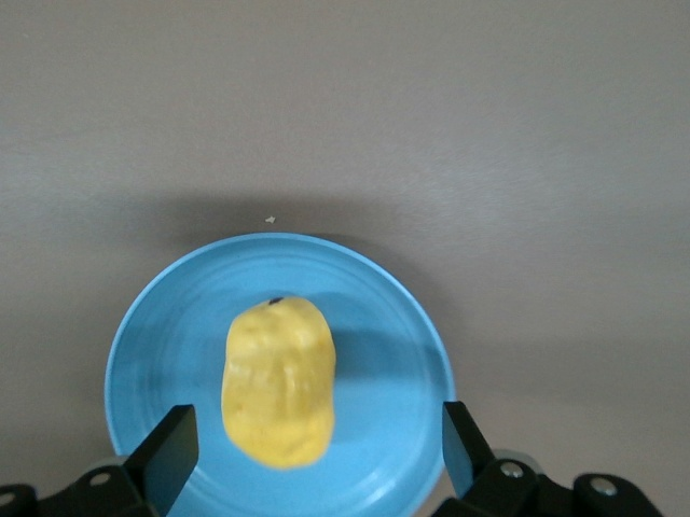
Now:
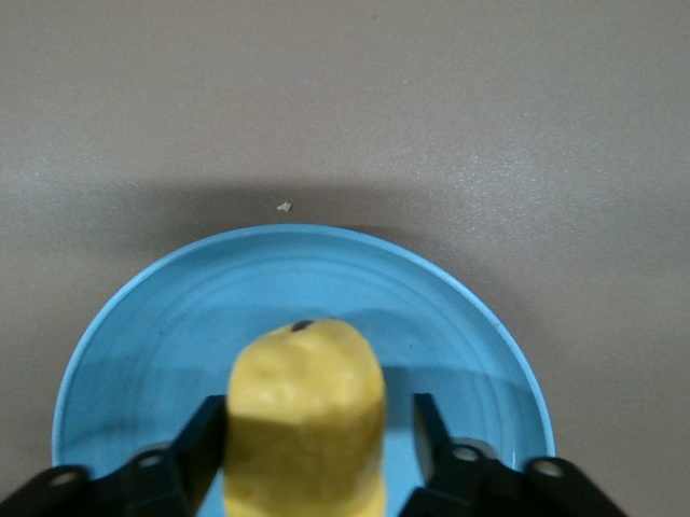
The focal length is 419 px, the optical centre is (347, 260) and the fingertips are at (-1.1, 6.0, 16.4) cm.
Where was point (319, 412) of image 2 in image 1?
[285, 354]
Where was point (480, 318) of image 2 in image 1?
[403, 298]
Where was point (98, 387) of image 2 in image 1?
[137, 347]
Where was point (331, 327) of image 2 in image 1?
[296, 301]
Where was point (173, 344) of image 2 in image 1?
[189, 317]
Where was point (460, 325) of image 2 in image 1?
[392, 303]
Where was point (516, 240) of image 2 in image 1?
[439, 241]
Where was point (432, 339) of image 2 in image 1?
[373, 313]
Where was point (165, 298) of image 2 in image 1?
[184, 284]
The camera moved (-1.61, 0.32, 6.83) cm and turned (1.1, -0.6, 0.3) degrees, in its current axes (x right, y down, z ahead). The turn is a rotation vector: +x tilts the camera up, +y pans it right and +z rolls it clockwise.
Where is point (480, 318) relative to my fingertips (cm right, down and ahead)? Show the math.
In image 1: (403, 298)
Lens distortion: small
Without the rotation = (403, 298) rotated by (-1.1, 0.6, -0.3) degrees = (408, 306)
Disparity in x = 408 − 480 = -72 px
Pixels from centre = 408 − 347 = 61 px
Depth = (focal length × move right − pixels from centre × move ahead) / disparity = (419 × (-1.61) − 61 × 6.83) / (-72) = (-674.59 − 416.63) / (-72) = -1091.22 / (-72) = 15.2 cm
Right of the camera = (x − centre x) × depth / focal length = (480 − 347) × 15.2 / 419 = 4.8 cm
Down from the camera = (y − centre y) × depth / focal length = (318 − 260) × 15.2 / 419 = 2.1 cm
From the fingertips = (right, down, depth) − fingertips = (4.8, 2.1, 15.2) − (-1.1, 6.0, 16.4) = (5.9, -3.9, -1.2) cm
Between the fingers? no
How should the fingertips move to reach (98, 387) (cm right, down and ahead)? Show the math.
In image 1: (137, 347)
Lens distortion: small
Without the rotation = (137, 347) rotated by (-1.1, 0.6, -0.3) degrees = (142, 356)
Disparity in x = 142 − 98 = 44 px
Pixels from centre = 142 − 347 = -205 px
Depth = (focal length × move right − pixels from centre × move ahead) / disparity = (419 × (-1.61) − (-205) × 6.83) / 44 = (-674.59 − (-1400.15)) / 44 = 725.56 / 44 = 16.5 cm
Right of the camera = (x − centre x) × depth / focal length = (98 − 347) × 16.5 / 419 = -9.8 cm
Down from the camera = (y − centre y) × depth / focal length = (387 − 260) × 16.5 / 419 = 5.0 cm
From the fingertips = (right, down, depth) − fingertips = (-9.8, 5.0, 16.5) − (-1.1, 6.0, 16.4) = (-8.7, -1.0, 0.1) cm
Between the fingers? no
